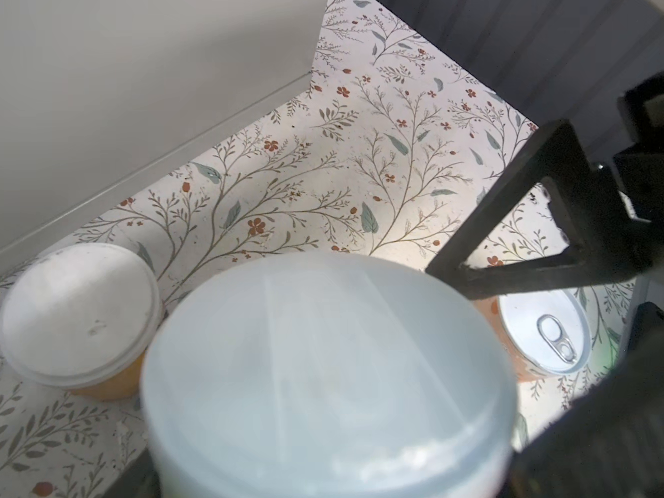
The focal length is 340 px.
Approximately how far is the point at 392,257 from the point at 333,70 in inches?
9.57

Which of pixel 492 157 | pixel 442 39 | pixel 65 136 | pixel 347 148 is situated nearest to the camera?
pixel 65 136

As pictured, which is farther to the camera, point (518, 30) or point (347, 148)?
point (518, 30)

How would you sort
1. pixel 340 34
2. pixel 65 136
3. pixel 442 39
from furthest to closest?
pixel 442 39 → pixel 340 34 → pixel 65 136

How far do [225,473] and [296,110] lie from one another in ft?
1.186

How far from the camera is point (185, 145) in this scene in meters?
0.281

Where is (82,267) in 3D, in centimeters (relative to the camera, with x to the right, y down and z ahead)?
(-12.5, 0.8, 16.7)

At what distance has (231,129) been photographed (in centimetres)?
31.7

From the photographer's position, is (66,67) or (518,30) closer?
(66,67)

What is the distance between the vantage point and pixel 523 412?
0.282 m

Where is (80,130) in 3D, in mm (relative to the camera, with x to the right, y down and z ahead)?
(-152, -67, 196)

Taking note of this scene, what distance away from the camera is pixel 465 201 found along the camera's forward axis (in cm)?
37.2

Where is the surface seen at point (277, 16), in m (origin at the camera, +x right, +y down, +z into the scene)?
(-0.045, -0.177, 0.266)

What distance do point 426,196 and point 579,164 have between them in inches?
9.06

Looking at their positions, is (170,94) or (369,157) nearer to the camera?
(170,94)

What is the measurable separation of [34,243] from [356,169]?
271mm

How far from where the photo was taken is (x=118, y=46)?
180mm

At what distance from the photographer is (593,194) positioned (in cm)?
13.3

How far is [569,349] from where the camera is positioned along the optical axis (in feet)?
0.808

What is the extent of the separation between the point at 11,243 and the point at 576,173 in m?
0.311

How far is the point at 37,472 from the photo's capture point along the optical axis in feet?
0.609

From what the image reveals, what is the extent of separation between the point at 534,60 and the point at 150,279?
57.6 cm

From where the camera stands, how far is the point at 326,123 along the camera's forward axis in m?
0.368
